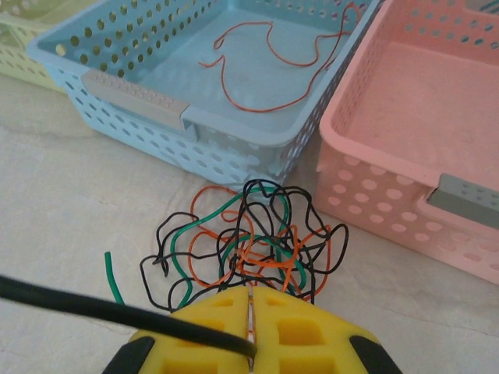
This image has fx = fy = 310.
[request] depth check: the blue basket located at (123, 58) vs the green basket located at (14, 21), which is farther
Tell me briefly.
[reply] It's the blue basket.
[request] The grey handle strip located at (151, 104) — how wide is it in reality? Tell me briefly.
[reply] Best guess: 1.7 cm.
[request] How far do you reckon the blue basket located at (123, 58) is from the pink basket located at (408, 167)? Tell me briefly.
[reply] Around 27.1 cm, point to point.
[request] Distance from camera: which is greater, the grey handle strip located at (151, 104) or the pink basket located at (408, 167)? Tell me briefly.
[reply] The more distant is the grey handle strip.
